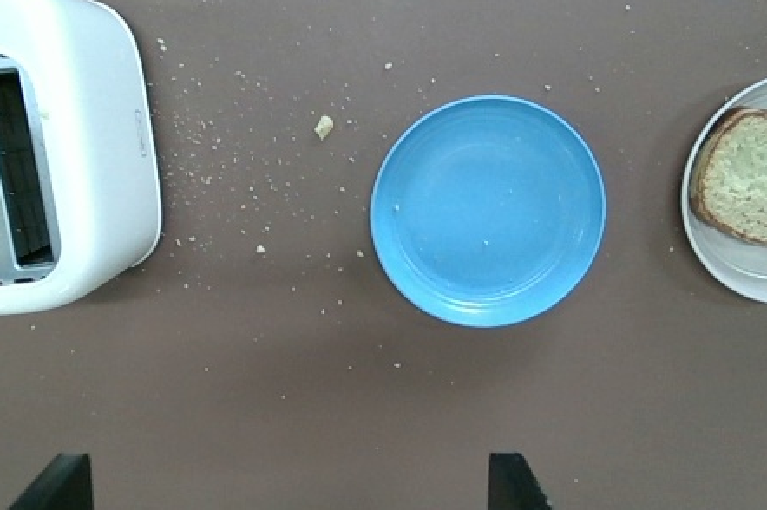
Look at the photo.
left or right: which way does the toaster at (x=39, y=63) go to reach the blue plate at (x=490, y=210)?
right
What vertical direction in the picture is the blue plate at (x=490, y=210) from the toaster at (x=39, y=63), up or down?
down
Determine whether a 30 inches forward translation of the gripper leaves the fingertips short of the point level with the blue plate at (x=490, y=210).
no
